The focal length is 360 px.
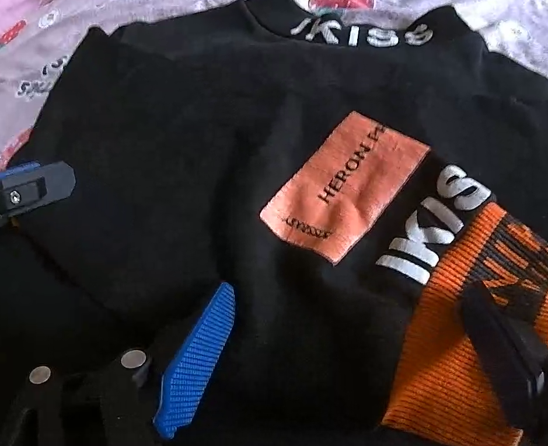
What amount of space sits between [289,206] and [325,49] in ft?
0.37

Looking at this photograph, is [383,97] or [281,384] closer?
[281,384]

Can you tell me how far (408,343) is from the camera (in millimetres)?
102

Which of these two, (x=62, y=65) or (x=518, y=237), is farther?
(x=62, y=65)

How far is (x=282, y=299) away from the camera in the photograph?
12.1 cm

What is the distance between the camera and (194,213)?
0.15 metres

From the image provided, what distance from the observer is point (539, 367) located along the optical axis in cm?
6.0

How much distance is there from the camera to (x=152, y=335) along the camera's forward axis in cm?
12.8

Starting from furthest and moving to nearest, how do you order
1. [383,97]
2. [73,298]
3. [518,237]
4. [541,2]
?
[541,2]
[383,97]
[73,298]
[518,237]

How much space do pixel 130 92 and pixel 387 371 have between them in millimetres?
202

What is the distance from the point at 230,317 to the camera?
4.61 inches

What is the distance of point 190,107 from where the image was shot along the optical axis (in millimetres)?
181

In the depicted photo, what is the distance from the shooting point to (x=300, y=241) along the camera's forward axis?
134 mm

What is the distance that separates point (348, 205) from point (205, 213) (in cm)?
5.8

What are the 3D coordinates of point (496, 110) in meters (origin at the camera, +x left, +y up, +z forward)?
(-0.112, 0.058, 0.151)

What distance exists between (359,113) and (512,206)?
0.08 metres

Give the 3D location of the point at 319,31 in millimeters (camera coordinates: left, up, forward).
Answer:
(-25, 122, 206)
